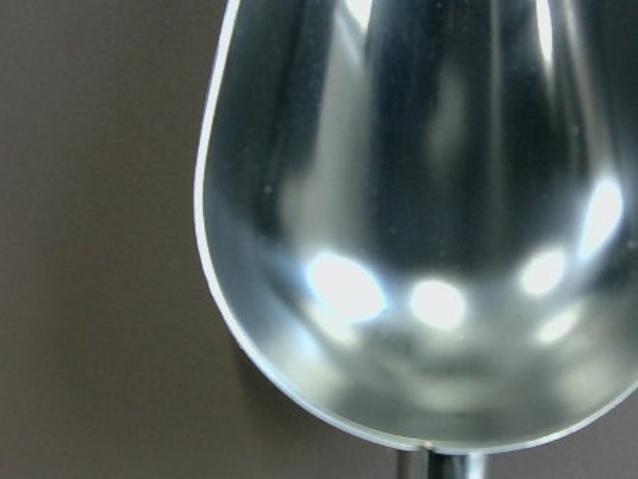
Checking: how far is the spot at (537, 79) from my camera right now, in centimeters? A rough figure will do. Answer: About 15 centimeters.
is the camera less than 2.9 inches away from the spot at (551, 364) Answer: No
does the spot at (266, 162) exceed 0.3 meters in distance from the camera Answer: No
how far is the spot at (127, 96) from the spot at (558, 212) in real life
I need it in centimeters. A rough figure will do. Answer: I get 11 centimeters.
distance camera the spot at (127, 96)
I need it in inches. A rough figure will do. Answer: It's about 7 inches away.
